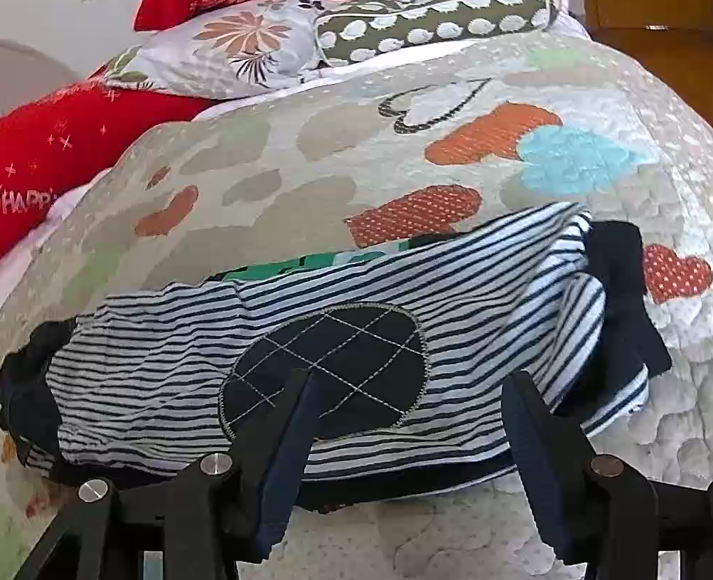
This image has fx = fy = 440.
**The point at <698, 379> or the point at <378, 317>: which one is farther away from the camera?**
point at <378, 317>

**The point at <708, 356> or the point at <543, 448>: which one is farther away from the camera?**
point at <708, 356>

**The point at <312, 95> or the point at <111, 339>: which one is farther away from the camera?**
point at <312, 95>

